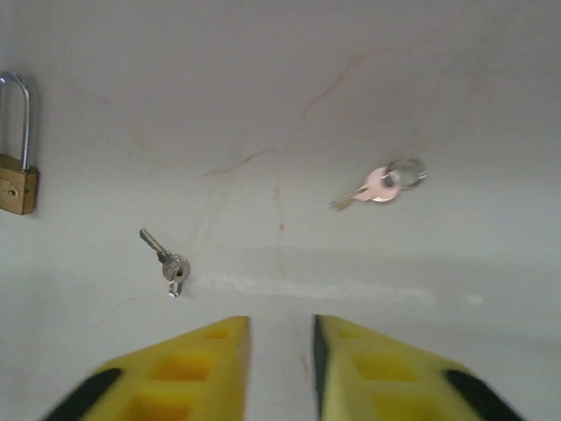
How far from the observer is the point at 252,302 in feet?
0.577

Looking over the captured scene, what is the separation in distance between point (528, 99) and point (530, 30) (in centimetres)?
2.3

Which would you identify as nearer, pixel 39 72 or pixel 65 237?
pixel 39 72

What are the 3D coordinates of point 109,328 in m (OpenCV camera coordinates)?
(-0.103, 0.072, 0.207)

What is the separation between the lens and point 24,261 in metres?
0.212

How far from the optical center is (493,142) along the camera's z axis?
0.130 meters

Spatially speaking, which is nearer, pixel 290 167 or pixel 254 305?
pixel 290 167

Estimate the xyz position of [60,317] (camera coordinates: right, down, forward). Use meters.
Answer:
(-0.138, 0.067, 0.216)

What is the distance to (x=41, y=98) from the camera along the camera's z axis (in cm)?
17.8

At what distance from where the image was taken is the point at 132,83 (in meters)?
0.163

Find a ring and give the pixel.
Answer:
[421, 175]

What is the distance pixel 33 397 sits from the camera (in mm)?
244

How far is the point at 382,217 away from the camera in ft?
0.486

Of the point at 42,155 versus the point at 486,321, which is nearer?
the point at 486,321

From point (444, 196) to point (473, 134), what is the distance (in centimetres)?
2.6

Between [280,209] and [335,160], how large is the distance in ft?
0.110

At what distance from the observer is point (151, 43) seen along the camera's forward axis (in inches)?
6.12

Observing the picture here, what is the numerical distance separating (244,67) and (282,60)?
1.7 cm
